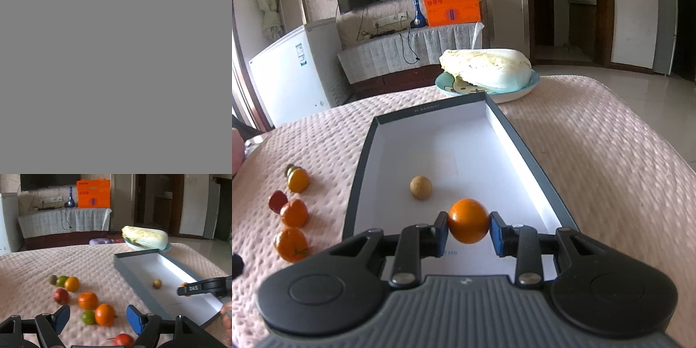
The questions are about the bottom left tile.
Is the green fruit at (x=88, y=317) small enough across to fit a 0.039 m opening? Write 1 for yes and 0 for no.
1
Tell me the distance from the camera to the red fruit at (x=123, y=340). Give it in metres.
0.188 m.
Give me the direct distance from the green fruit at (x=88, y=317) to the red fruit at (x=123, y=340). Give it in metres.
0.077 m.
